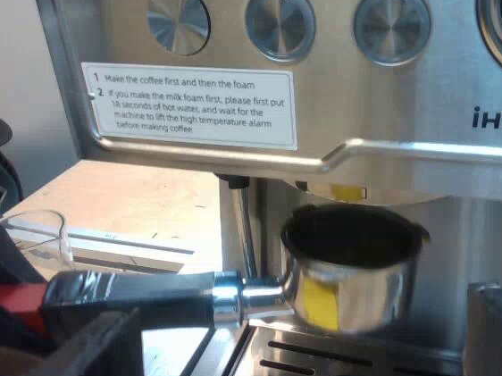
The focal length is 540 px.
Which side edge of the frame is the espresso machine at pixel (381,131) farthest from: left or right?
left
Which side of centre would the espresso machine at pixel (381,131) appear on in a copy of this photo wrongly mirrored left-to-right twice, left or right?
right
